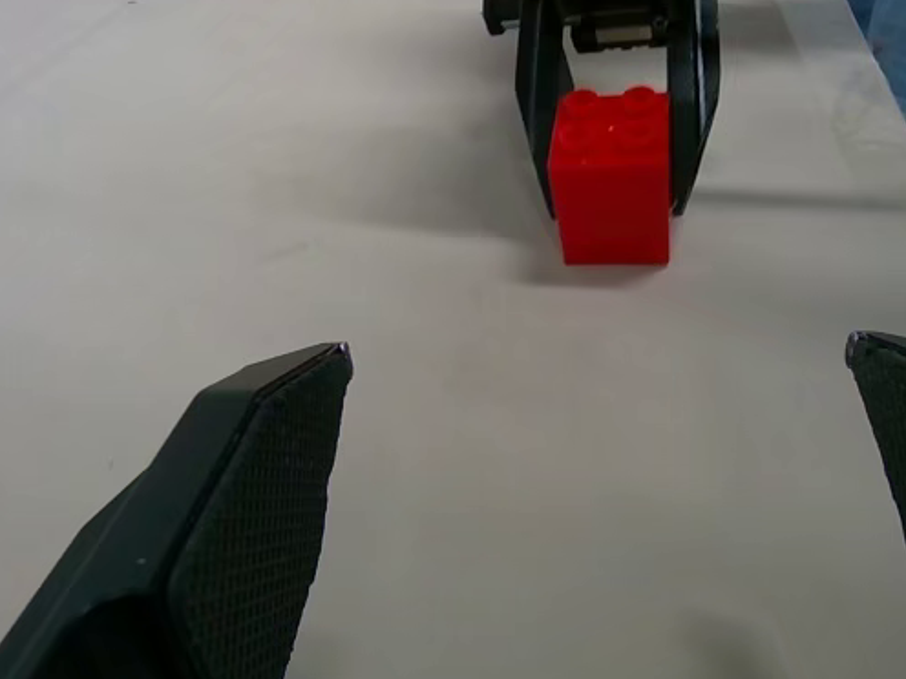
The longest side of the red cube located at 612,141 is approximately 46mm.
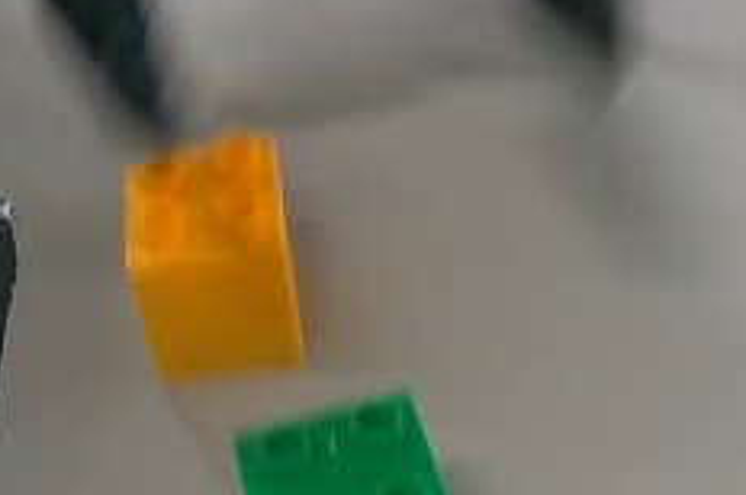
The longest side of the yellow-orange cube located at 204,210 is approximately 46mm.
